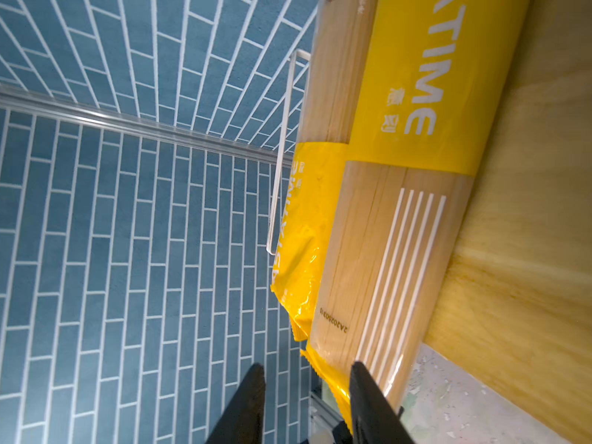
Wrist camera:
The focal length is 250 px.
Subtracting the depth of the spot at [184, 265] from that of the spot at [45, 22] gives -282 mm.
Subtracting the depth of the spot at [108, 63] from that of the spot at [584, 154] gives -375 mm.
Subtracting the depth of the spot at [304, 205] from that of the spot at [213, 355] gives 462 mm.
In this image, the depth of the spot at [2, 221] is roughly 523 mm.
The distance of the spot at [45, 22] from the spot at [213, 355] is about 707 mm.
